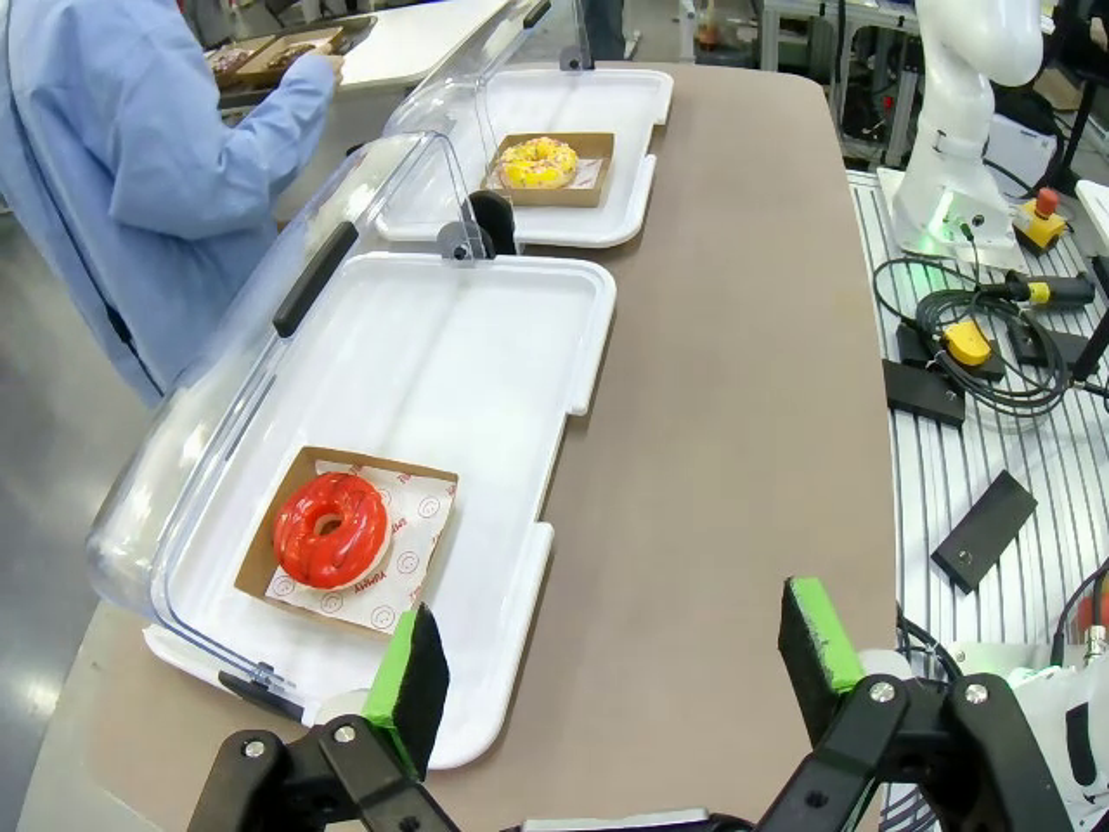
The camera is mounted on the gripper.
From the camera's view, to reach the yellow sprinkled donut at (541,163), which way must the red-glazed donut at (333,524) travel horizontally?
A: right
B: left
A

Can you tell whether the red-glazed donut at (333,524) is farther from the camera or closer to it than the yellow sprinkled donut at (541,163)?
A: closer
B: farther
A

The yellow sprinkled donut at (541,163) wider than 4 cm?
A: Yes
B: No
A

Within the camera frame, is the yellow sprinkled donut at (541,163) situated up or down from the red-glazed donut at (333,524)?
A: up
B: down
A

